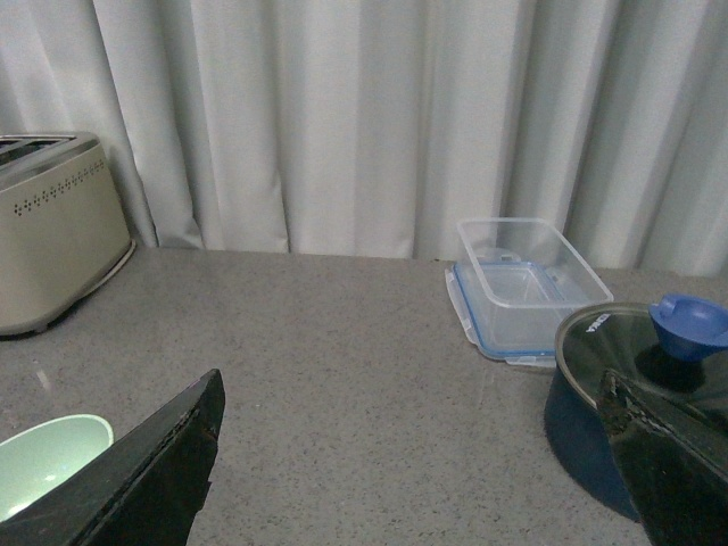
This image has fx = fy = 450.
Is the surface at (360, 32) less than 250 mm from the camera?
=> nope
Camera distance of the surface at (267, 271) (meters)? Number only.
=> 0.673
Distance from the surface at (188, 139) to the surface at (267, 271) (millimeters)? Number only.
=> 220
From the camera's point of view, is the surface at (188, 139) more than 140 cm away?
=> nope
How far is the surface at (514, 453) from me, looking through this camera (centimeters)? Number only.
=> 38.8
